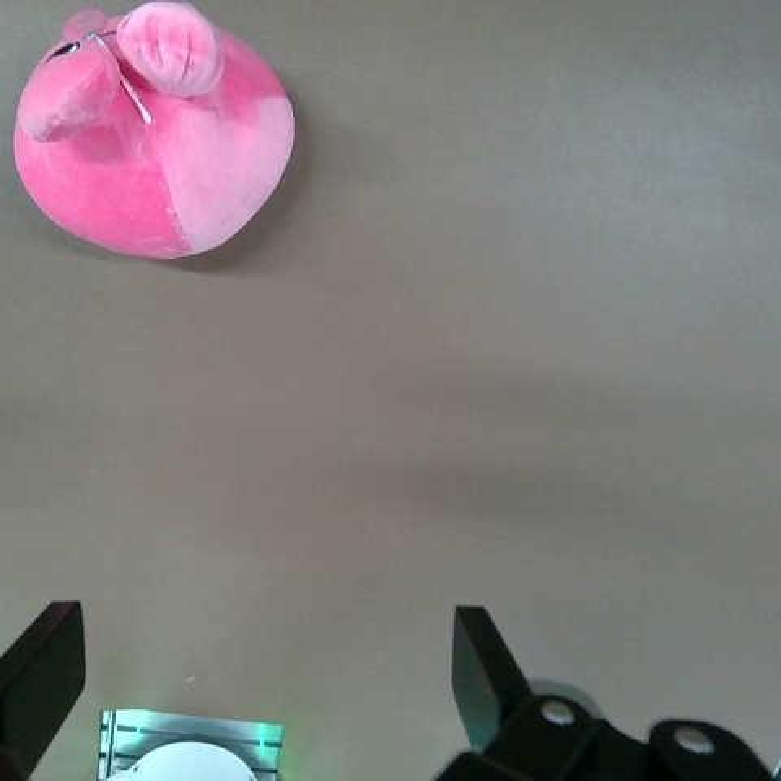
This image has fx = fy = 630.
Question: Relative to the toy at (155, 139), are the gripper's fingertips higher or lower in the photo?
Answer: In the photo, the gripper's fingertips appear lower than the toy at (155, 139).

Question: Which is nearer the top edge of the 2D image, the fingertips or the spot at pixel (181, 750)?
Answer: The fingertips are nearer the top of the 2D image than the spot at pixel (181, 750).

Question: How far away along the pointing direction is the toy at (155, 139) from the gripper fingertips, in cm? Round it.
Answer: That'd be 22 centimeters.

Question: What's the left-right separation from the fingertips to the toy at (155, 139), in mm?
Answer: Looks like 81 millimeters to the left.

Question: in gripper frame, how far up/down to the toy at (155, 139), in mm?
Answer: You'd move 183 millimeters up.

